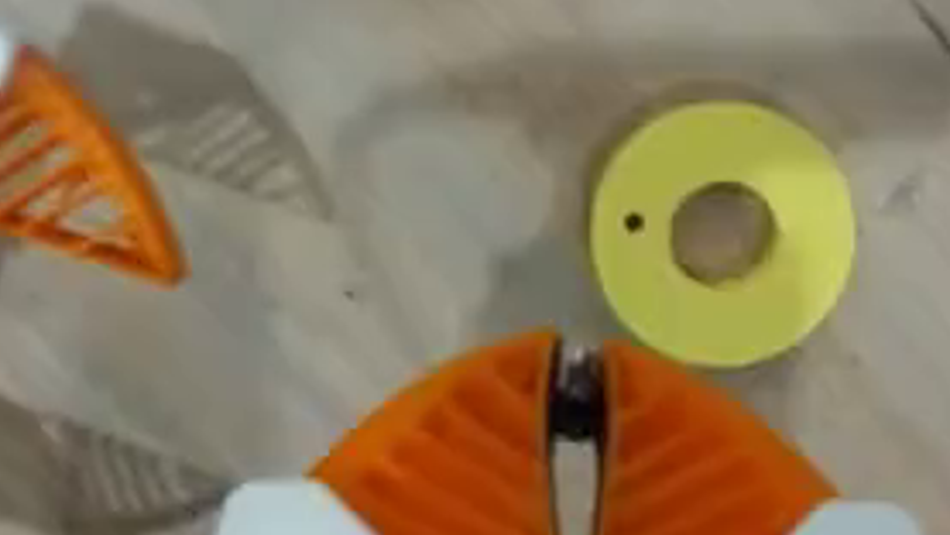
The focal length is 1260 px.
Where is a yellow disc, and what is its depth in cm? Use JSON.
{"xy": [721, 324], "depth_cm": 42.3}
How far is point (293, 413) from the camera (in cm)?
43.9
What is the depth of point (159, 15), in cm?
41.1
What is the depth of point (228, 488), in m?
0.44
